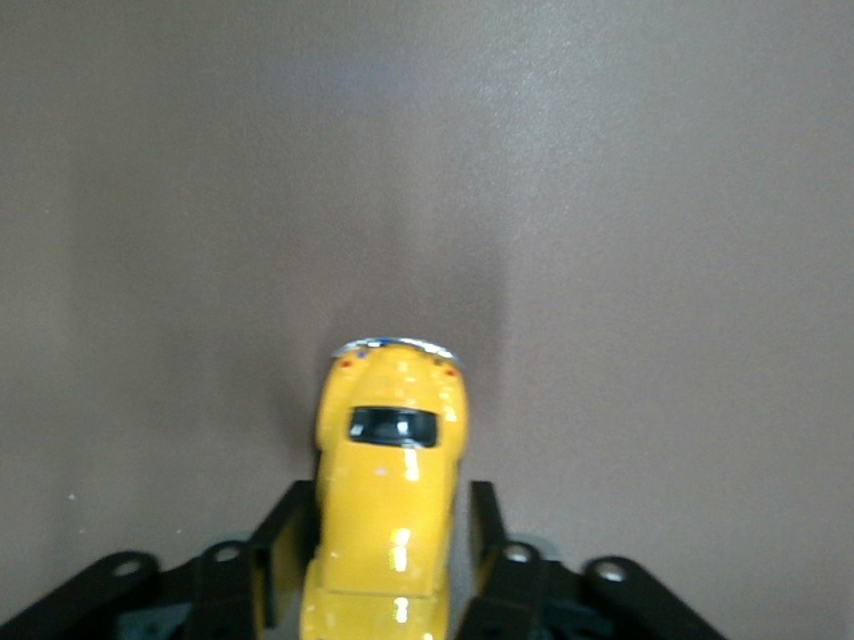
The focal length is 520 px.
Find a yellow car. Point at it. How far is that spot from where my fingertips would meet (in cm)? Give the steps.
Where the fingertips would meet: pixel (396, 509), depth ≈ 16.4 cm
Yellow car: pixel (392, 416), depth ≈ 14.1 cm
Forward = object depth - fingertip depth = 14.1 - 16.4 = -2.3 cm
Right of the fingertips ≈ 0.1 cm
Down from the fingertips ≈ -3.4 cm
Straight-line distance = sqrt(forward^2 + right^2 + down^2) = sqrt((-2.3)^2 + 0.1^2 + (-3.4)^2) = 4.1 cm
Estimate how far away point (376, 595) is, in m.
0.14
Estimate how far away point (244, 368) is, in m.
0.17
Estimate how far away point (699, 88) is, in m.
0.18
